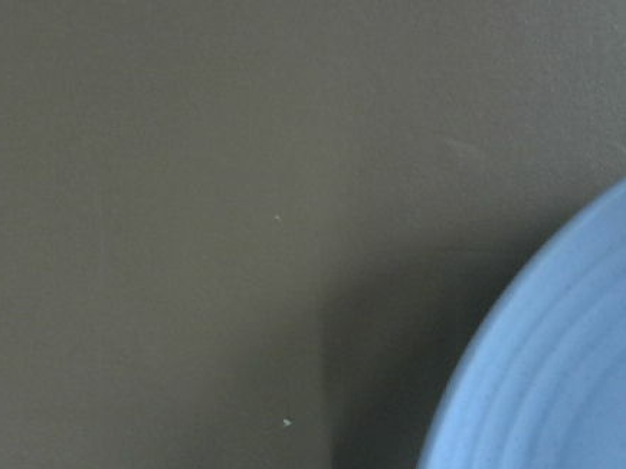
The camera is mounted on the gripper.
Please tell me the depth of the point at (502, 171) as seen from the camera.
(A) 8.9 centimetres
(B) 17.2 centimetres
(B) 17.2 centimetres
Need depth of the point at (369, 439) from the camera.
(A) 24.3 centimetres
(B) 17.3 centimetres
(B) 17.3 centimetres
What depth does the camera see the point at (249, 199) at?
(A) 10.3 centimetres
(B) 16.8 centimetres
(B) 16.8 centimetres
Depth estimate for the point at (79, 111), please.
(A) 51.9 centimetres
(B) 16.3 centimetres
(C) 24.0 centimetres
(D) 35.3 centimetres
(B) 16.3 centimetres
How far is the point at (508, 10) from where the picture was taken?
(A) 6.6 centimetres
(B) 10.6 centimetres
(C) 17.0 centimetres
(C) 17.0 centimetres
